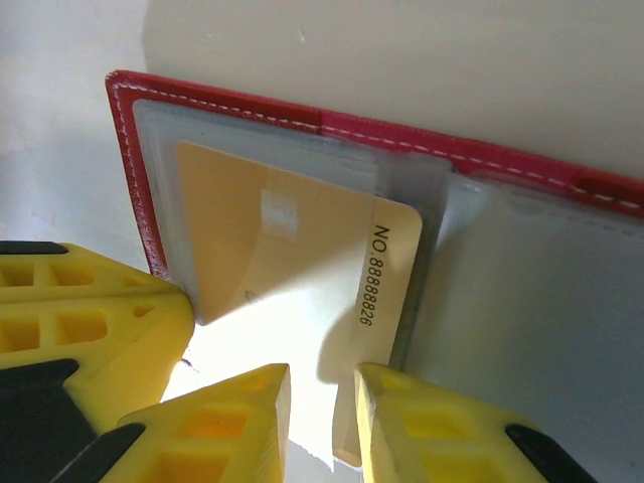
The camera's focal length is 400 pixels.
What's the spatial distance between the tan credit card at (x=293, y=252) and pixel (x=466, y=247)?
4 cm
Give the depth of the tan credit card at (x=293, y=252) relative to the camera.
8 cm
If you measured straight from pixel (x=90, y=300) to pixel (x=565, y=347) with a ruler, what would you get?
10 cm
